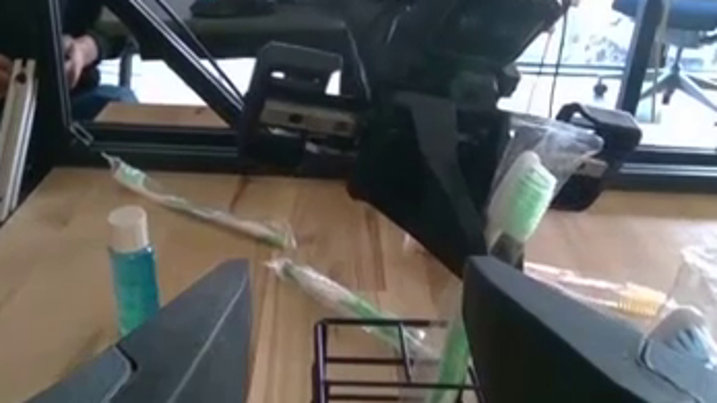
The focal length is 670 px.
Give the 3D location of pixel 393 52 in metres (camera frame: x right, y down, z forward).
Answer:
(0.013, -0.059, 0.266)

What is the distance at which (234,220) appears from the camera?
0.56m

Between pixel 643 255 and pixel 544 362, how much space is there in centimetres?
53.4

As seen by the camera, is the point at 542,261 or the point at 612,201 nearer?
the point at 542,261

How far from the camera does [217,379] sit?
79 millimetres

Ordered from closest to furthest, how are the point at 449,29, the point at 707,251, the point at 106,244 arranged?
the point at 449,29 < the point at 106,244 < the point at 707,251

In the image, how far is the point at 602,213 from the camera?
0.62 metres

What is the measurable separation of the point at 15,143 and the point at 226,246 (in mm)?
216

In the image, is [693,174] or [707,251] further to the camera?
[693,174]

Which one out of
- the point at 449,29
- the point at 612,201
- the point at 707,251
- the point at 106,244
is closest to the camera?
the point at 449,29

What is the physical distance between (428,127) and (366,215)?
347mm

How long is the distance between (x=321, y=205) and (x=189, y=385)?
0.53m

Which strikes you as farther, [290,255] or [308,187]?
[308,187]

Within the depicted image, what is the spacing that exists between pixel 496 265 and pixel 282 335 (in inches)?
14.01

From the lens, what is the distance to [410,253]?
0.55 meters

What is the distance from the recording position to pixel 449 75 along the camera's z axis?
0.853 ft

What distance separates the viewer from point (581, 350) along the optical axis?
75 millimetres

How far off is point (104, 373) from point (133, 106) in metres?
0.75

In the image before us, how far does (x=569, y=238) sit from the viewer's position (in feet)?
1.92

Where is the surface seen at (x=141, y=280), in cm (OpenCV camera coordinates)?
(-13.3, 4.8, 40.2)

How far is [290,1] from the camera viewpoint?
100.9cm

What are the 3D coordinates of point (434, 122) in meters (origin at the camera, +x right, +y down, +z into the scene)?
(0.028, -0.029, 0.249)

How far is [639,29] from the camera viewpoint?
2.49m
